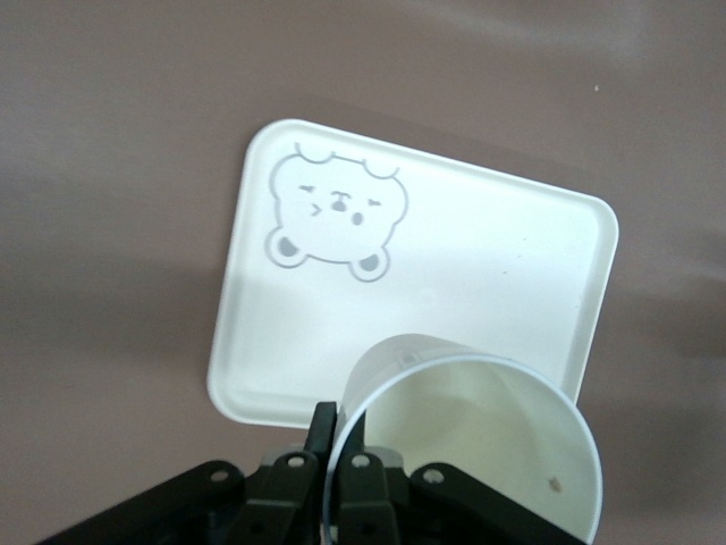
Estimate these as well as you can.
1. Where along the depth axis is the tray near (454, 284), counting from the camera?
~0.35 metres
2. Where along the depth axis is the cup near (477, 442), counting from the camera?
~0.19 metres
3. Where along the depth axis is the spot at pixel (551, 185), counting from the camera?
~0.35 metres
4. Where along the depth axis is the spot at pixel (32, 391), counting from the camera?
~0.30 metres
